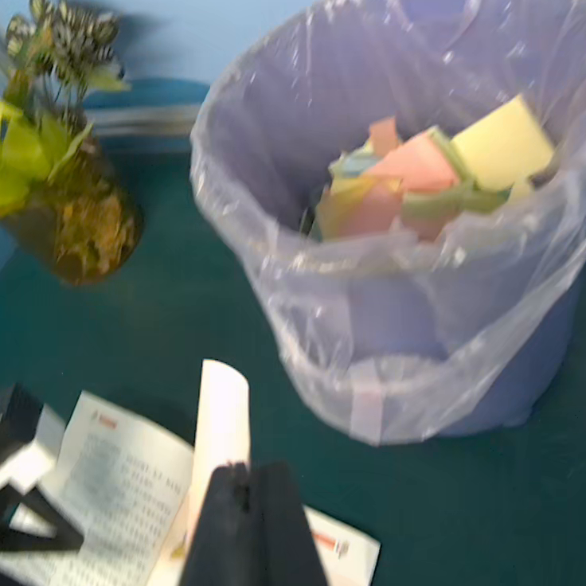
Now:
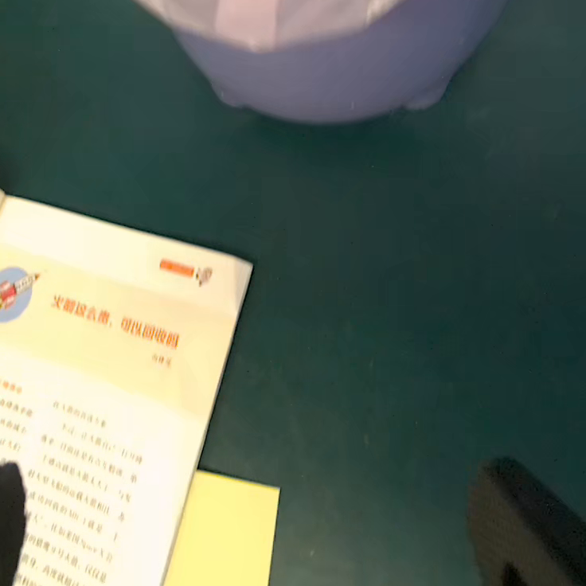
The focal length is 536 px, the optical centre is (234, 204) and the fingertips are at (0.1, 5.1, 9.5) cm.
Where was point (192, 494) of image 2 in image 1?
out of view
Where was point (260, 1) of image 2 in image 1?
[373, 411]
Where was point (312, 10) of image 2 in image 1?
[399, 422]
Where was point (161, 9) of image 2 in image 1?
[321, 411]
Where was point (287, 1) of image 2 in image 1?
[387, 412]
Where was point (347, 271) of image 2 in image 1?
[456, 561]
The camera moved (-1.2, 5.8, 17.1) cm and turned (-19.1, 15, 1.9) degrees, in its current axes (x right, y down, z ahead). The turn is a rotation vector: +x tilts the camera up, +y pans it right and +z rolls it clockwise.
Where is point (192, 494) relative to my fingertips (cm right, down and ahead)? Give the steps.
Same point in image 1: out of view, so can't triangulate
Estimated depth ≈ 27.6 cm
Right of the camera ≈ -2.2 cm
Down from the camera ≈ 13.9 cm
From the fingertips = (right, down, depth) − fingertips = (-2.2, 13.9, 27.6) − (0.1, 5.1, 9.5) = (-2.3, 8.8, 18.1) cm
Between the fingers? no
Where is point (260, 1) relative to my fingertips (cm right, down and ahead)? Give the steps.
Same point in image 1: (373, 411)
Lens distortion: small, but non-square pixels can throw off triangulation
Estimated depth ≈ 14.2 cm
Right of the camera ≈ 0.7 cm
Down from the camera ≈ -5.0 cm
From the fingertips = (right, down, depth) − fingertips = (0.7, -5.0, 14.2) − (0.1, 5.1, 9.5) = (0.6, -10.1, 4.7) cm
Between the fingers? no
